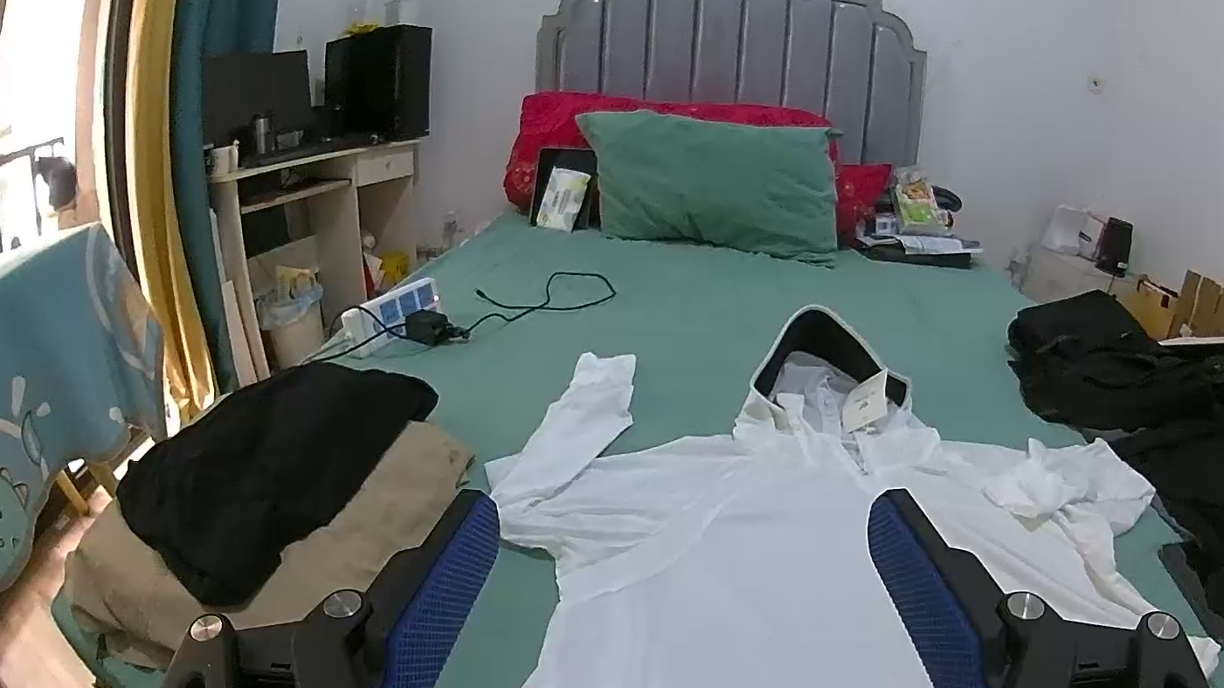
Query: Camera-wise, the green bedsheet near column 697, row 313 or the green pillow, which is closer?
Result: the green bedsheet
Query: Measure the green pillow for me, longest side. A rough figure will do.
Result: approximately 62 centimetres
